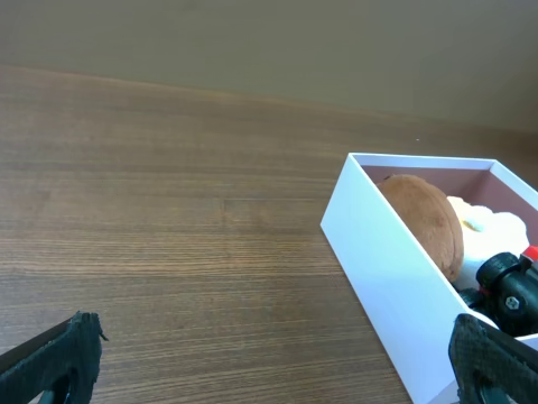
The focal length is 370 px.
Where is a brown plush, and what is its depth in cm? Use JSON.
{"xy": [417, 200], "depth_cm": 30.2}
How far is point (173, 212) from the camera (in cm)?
35.2
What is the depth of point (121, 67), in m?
0.54
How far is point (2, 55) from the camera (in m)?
0.50
